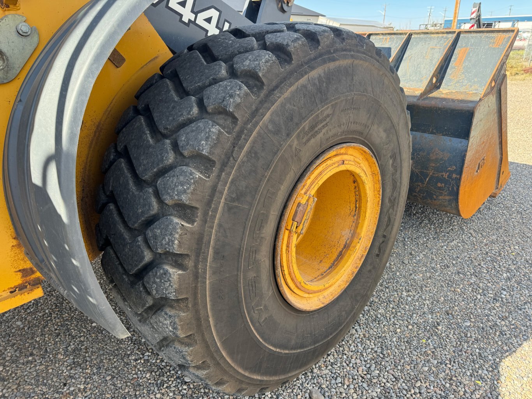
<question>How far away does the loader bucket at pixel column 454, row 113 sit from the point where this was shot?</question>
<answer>It's about 345.1 cm away.</answer>
